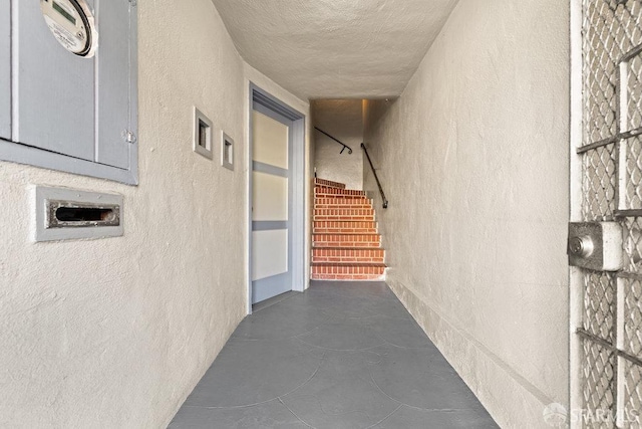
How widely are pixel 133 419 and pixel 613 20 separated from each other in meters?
1.88

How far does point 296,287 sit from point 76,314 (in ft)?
8.58

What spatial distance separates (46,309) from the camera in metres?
0.67

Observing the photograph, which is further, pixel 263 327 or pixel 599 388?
pixel 263 327

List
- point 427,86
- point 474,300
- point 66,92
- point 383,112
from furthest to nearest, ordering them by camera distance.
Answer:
1. point 383,112
2. point 427,86
3. point 474,300
4. point 66,92

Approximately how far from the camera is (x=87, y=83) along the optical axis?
772 millimetres

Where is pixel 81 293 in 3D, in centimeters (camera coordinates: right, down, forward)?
(-66, 22, 76)

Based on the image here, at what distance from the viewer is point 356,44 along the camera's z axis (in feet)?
6.57

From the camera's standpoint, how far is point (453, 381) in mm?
1511

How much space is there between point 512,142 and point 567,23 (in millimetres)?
406

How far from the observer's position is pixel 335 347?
1887 mm

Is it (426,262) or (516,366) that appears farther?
(426,262)

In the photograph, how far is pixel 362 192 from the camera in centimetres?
555

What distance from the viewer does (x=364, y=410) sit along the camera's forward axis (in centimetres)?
129

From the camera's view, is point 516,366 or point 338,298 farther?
point 338,298

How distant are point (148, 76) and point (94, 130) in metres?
0.38

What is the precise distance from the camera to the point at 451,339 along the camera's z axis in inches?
65.2

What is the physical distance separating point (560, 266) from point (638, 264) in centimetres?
26

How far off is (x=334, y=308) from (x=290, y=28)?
7.57 ft

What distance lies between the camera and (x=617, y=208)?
2.33 feet

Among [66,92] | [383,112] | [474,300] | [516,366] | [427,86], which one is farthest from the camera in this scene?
[383,112]

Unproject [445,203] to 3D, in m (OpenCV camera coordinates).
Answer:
(0.81, -0.07, 1.79)

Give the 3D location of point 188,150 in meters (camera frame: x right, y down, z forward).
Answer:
(-0.67, -0.32, 1.39)
